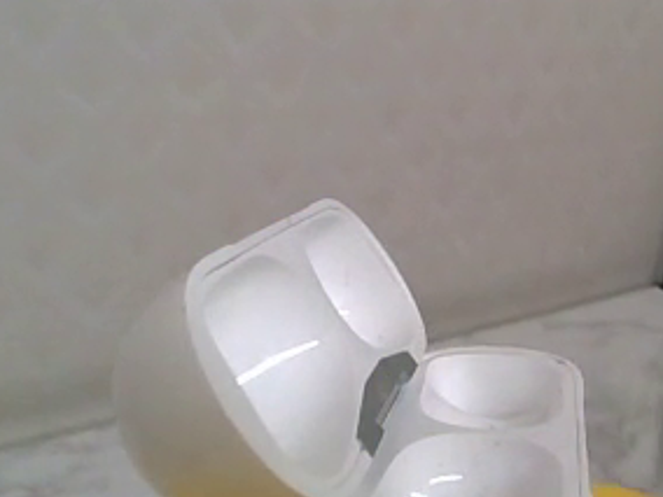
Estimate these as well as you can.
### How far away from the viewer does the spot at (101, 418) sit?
65.1 cm

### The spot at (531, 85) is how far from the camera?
75.4 cm

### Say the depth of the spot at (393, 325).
10.3 cm

